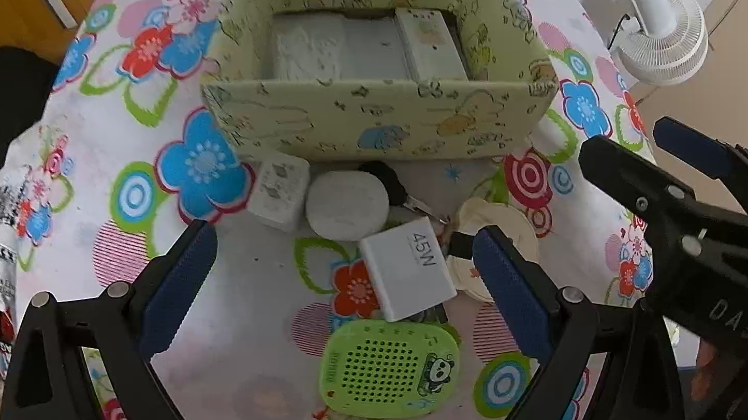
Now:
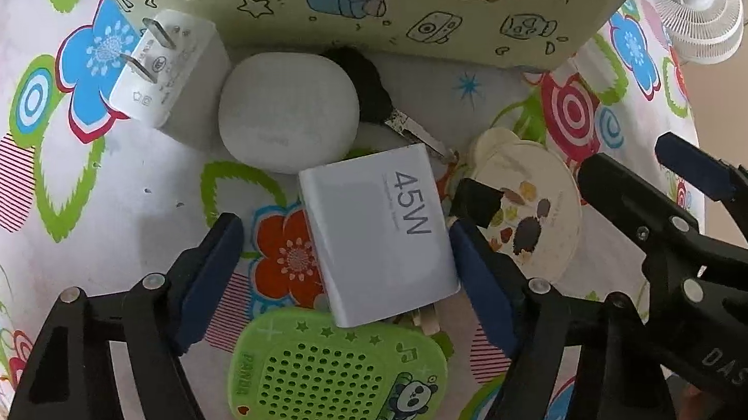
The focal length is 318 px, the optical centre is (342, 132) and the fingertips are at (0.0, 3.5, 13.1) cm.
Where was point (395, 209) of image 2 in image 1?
[415, 253]
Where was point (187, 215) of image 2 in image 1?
[286, 272]
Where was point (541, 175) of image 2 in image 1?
[505, 224]
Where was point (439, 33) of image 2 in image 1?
[432, 150]
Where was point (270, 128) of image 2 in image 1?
[342, 216]
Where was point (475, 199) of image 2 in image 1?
[462, 243]
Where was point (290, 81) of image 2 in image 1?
[349, 189]
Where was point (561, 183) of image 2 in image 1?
[520, 228]
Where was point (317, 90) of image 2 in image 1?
[366, 192]
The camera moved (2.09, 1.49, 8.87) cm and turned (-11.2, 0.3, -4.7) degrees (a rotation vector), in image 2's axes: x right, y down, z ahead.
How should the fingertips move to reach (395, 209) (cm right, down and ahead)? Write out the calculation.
Match in image 1: (415, 253)
Lens distortion: too large to triangulate
Depth: about 10.1 cm
Right of the camera = (x - centre x) * depth / focal length = (395 - 342) * 10.1 / 318 = 1.7 cm
Down from the camera = (y - centre y) * depth / focal length = (209 - 132) * 10.1 / 318 = 2.4 cm
From the fingertips = (right, down, depth) - fingertips = (1.7, 2.4, 10.1) - (0.0, 3.5, 13.1) = (1.7, -1.1, -3.0) cm
If I closed now, would that point be between the fingertips? maybe
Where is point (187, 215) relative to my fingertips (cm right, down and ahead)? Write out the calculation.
Match in image 1: (286, 272)
Lens distortion: too large to triangulate
Depth: about 11.8 cm
Right of the camera: about -6.5 cm
Down from the camera: about 3.5 cm
From the fingertips = (right, down, depth) - fingertips = (-6.5, 3.5, 11.8) - (0.0, 3.5, 13.1) = (-6.5, 0.0, -1.3) cm
If I closed now, would that point be between the fingertips? no
